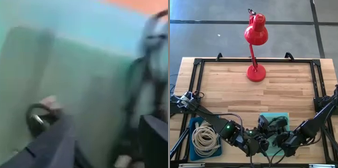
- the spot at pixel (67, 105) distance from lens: 224 mm
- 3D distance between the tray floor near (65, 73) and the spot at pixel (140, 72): 70 mm
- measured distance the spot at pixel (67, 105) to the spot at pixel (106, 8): 100 mm
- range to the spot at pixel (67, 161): 84 mm
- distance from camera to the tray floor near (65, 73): 228 mm
